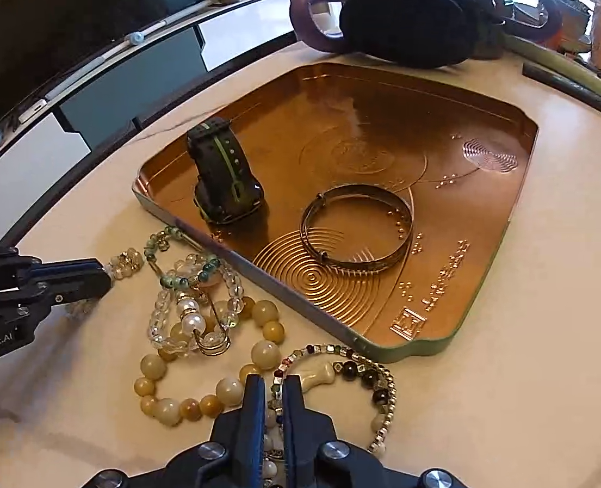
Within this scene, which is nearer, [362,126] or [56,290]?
[56,290]

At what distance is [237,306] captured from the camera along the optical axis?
157mm

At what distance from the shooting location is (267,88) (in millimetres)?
320

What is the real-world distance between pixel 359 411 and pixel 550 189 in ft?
0.683

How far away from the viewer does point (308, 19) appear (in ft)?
1.151

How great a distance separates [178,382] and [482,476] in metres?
0.148

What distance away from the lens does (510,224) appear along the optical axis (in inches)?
7.04

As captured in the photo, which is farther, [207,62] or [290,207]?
[207,62]

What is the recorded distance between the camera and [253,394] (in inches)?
3.77

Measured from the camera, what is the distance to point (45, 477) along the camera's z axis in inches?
4.46

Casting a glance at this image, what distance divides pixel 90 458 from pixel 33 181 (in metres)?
1.090

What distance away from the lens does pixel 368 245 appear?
0.183 m

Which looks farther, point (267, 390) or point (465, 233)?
point (465, 233)

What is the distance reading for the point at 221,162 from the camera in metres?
0.172

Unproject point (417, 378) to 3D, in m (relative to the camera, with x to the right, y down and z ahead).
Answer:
(0.052, 0.057, 0.132)

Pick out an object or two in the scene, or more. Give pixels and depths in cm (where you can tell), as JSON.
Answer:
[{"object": "black-and-green watch", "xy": [223, 173], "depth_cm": 17.5}, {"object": "mixed dark-and-silver bead bracelet", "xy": [362, 374]}, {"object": "pale bead bracelet", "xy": [125, 260]}, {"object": "copper tray", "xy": [482, 265], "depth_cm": 16.2}, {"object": "clear bead bracelet", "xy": [188, 303]}, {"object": "dark pouch", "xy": [406, 26], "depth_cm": 29.1}]

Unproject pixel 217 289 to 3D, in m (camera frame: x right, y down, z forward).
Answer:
(-0.043, 0.023, 0.169)

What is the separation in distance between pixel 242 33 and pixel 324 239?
143.3 cm
